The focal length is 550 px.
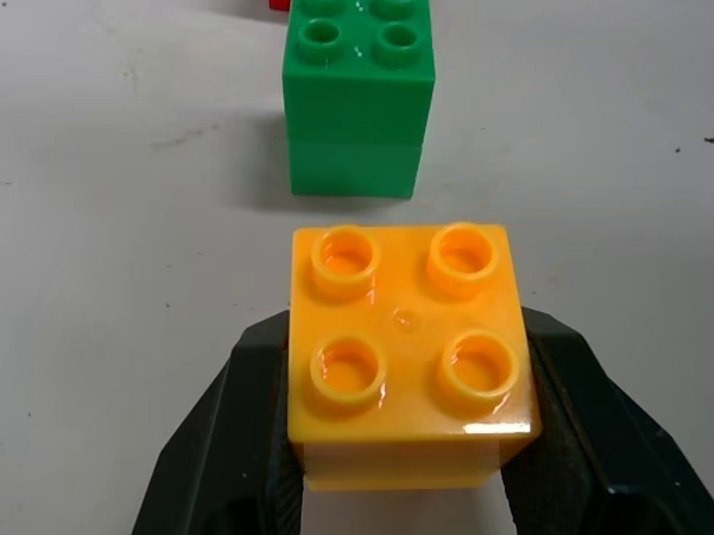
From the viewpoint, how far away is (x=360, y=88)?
11.1 centimetres

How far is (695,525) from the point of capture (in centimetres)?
5.7

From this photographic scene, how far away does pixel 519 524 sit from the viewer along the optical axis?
8.1 cm

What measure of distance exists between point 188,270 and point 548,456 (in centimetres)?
8.9

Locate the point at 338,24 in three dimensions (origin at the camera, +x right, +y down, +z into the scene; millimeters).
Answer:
(-4, -50, 114)

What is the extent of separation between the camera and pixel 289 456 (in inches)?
2.74

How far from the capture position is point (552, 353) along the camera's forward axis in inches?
2.94

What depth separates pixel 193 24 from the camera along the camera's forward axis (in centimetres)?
17.9

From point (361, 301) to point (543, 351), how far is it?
0.026 m

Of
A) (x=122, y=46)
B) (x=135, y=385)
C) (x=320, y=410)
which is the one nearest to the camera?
(x=320, y=410)

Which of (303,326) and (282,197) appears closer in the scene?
(303,326)

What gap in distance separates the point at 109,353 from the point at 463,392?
7.9 cm

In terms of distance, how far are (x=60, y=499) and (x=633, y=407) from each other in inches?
3.84

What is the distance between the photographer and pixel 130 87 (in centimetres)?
16.2

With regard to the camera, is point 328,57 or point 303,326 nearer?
point 303,326

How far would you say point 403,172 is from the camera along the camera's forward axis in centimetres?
13.0

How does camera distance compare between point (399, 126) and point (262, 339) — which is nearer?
point (262, 339)

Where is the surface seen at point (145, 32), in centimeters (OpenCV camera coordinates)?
(-6.7, -7.5, 17.6)

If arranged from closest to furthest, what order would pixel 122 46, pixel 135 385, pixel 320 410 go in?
pixel 320 410 < pixel 135 385 < pixel 122 46

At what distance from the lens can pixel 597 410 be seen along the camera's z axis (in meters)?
0.065

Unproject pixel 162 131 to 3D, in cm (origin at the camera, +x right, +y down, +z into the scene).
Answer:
(-5.4, -3.8, 15.2)
